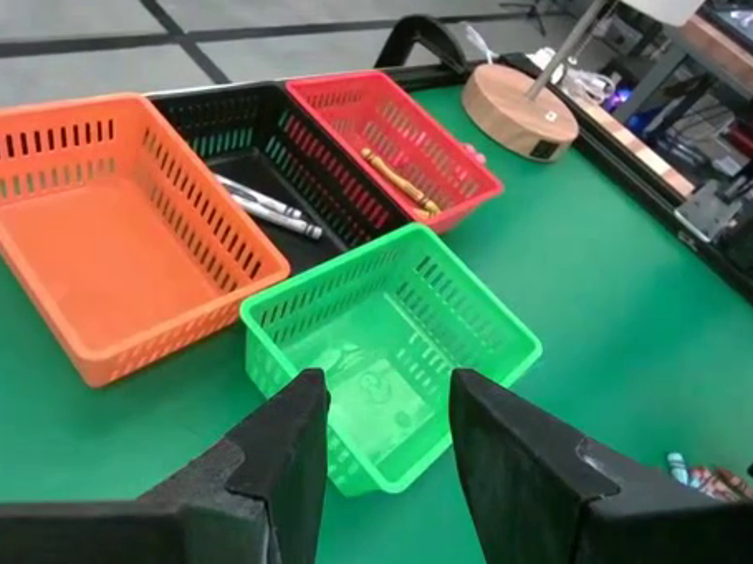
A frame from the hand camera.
Prompt: Is the straight-line distance from the robot's fingertips to the orange basket @ (129, 245) more than 7 inches?
(a) Yes
(b) No
Response: (a) Yes

Prompt: Which way in the image, up or down, should the robot move the black basket @ (247, 129) to put it at the green basket @ (388, 320)?
(a) down
(b) up
Response: (a) down

Prompt: If the green basket @ (388, 320) had to go to where the red basket @ (364, 109) is, what would the move be in the camera's left/right, up/down and forward/back directions?
(a) left by 0.4 inches / up by 7.1 inches / forward by 4.1 inches
(b) left by 0.4 inches / down by 7.1 inches / forward by 4.1 inches
Response: (a) left by 0.4 inches / up by 7.1 inches / forward by 4.1 inches

Prompt: Could you check if the orange basket @ (129, 245) is to the left or right of the black basket @ (247, 129) in this image?
(a) right
(b) left
Response: (b) left

Prompt: Would the fingertips end up beyond the black basket @ (247, 129) if the gripper moved forward exactly 30 inches?
(a) Yes
(b) No
Response: (a) Yes

